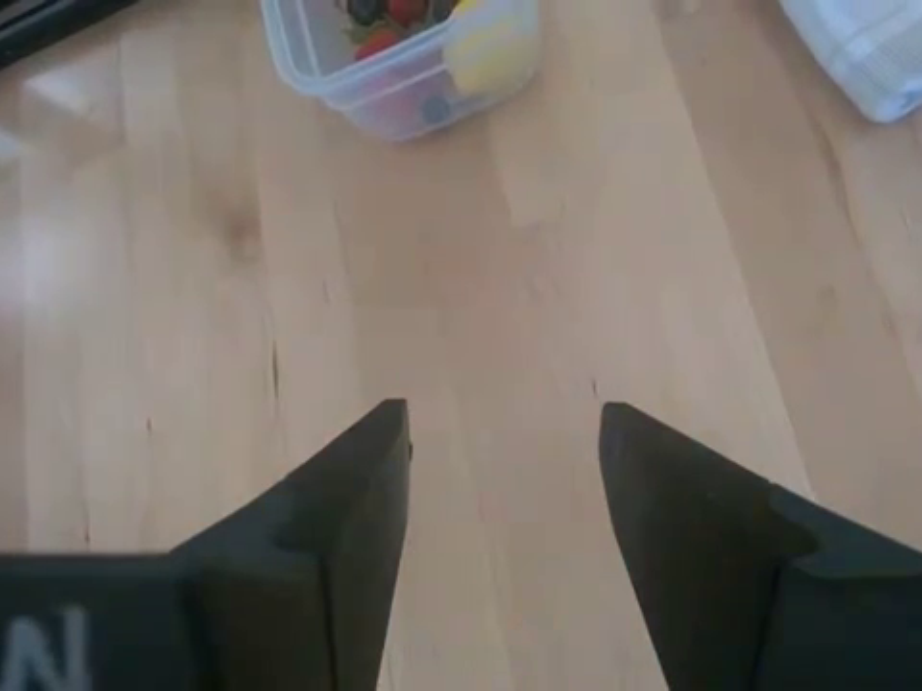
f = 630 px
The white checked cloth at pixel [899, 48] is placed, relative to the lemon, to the right in this shot.
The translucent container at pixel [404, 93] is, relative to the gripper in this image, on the left.
